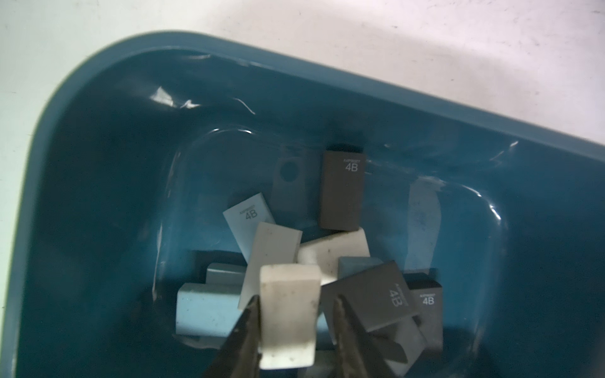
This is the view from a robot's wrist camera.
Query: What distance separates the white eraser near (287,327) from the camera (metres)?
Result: 0.083
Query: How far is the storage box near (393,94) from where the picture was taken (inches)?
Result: 2.8
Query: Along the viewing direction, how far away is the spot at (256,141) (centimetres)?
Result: 12.9
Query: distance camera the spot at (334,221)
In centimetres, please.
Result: 12.7
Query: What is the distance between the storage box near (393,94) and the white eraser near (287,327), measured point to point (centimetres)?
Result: 8.9
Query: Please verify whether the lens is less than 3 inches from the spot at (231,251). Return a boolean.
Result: false
